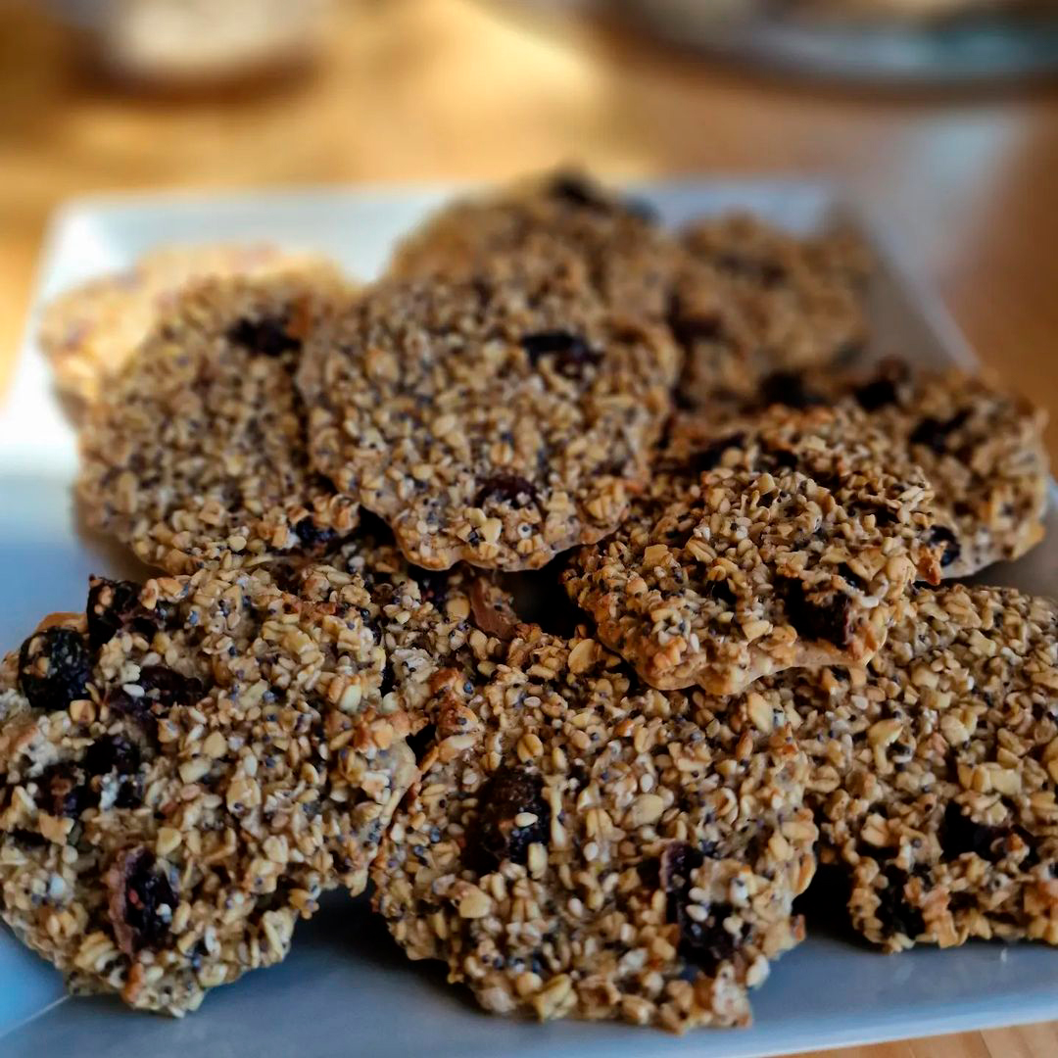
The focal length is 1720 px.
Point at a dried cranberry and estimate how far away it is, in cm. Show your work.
Location: (678, 906)
Edge pixels: (670, 843), (716, 970)
Span in pixels = √((716 - 670)² + (970 - 843)²) = 135 px
Actual span ≈ 2.0 cm
Depth = focal length × actual span / span in pixels = 1720 × 2.0 / 135 = 25.5 cm
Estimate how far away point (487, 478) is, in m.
0.295
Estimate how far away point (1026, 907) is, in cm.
25.9
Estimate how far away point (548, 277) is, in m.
0.337
